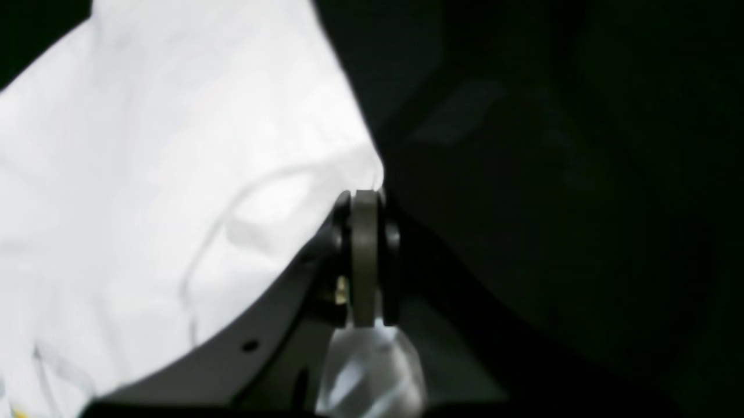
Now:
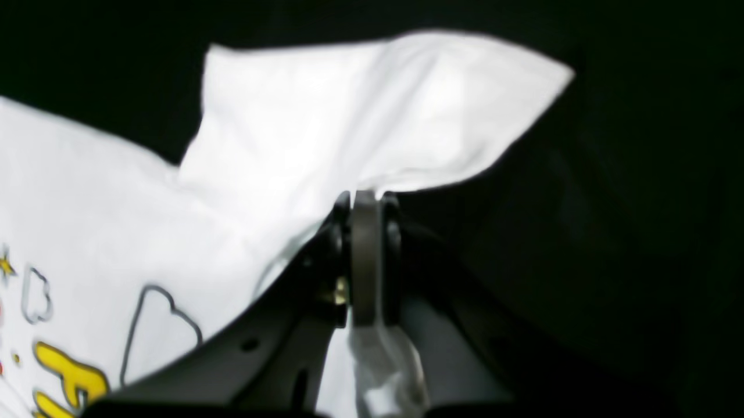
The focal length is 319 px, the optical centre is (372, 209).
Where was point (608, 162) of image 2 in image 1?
[416, 39]
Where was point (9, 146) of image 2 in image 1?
out of view
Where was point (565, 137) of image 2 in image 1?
[354, 24]
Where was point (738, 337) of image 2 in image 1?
[645, 211]
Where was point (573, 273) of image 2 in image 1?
[420, 195]
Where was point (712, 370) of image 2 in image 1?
[623, 261]
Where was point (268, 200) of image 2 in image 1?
[74, 218]
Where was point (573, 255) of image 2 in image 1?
[413, 173]
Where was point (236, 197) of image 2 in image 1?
[44, 226]
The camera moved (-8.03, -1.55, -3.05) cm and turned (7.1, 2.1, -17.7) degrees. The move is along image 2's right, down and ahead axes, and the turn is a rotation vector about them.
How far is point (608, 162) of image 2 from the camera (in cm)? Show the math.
Same point in image 1: (416, 39)
Lens distortion: small
Corrected for the turn = (416, 39) rotated by (-7.1, -2.1, 17.7) degrees = (443, 105)
Parallax in x = 443 − 608 = -165 px
Pixels from centre = 443 − 372 = 71 px
Depth = (focal length × move right − pixels from centre × move ahead) ÷ parallax = (319 × (-8.03) − 71 × (-3.05)) ÷ (-165) = (-2561.57 − (-216.55)) ÷ (-165) = -2345.02 ÷ (-165) = 14.2 cm
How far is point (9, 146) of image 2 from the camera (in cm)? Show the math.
Same point in image 1: out of view, so can't triangulate
Estimated depth ≈ 19.5 cm
